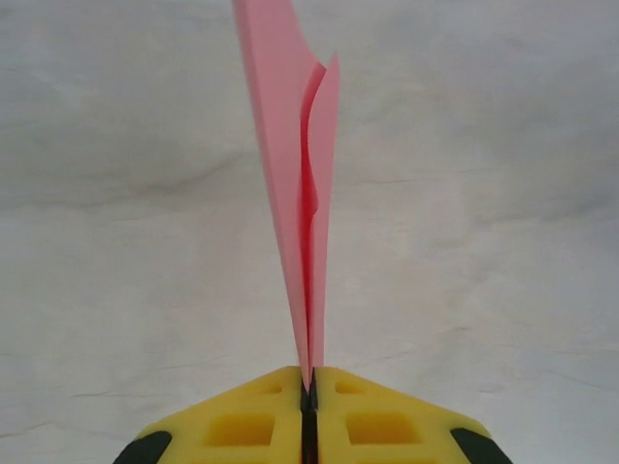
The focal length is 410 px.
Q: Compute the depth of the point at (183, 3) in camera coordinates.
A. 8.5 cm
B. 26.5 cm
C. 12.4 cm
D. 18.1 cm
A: B
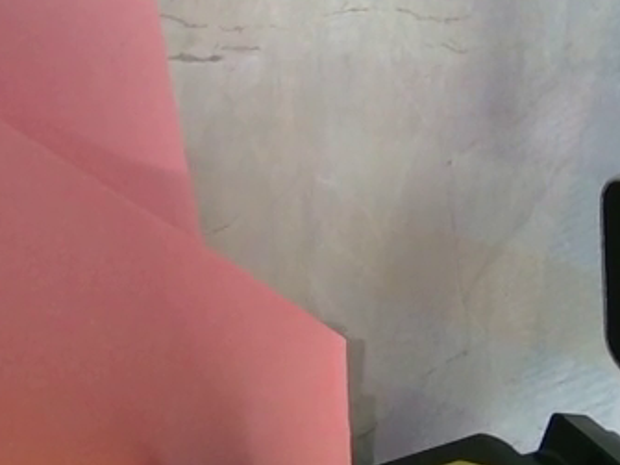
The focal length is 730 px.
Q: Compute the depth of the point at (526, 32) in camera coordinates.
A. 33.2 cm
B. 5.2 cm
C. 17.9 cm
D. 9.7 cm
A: C
